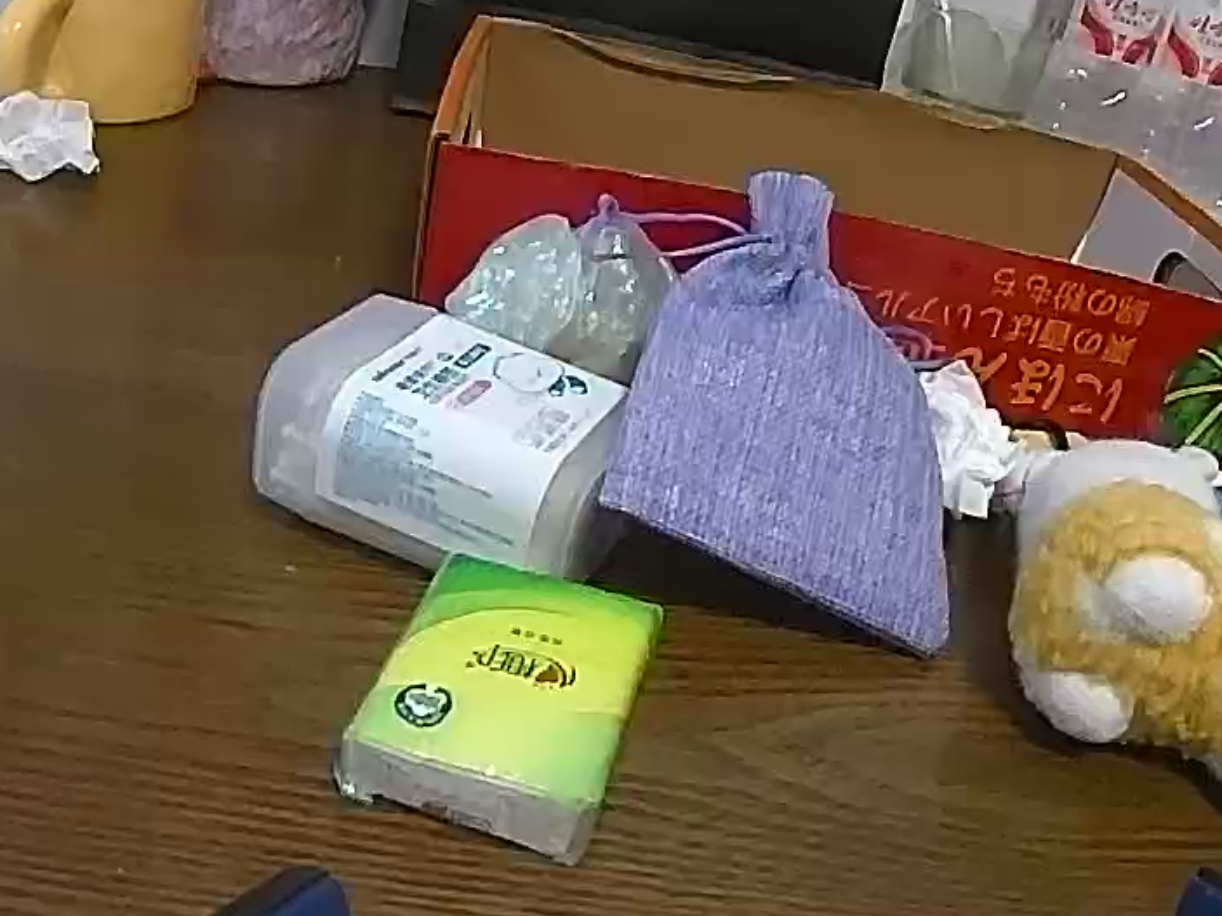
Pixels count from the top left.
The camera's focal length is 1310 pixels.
In 'from the camera, the purple cloth pouch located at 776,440 is on the ___ of the green tissue pack', which option is incorrect, right or left? -> left
Which direction, right or left from the camera's perspective, does the yellow mug travel if someone pushes it directly away from the purple cloth pouch? -> left
Would sliding the yellow mug a little leftward in the image bring it nearer to the green tissue pack? -> no
Suppose the image were accidentally flipped top-to-bottom. On which side of centre would the white plastic wipes container located at 409,433 then be, right or left? -> left
If the yellow mug is ranked as less distant from the camera than the purple cloth pouch, is that ranking wrong or correct? -> wrong
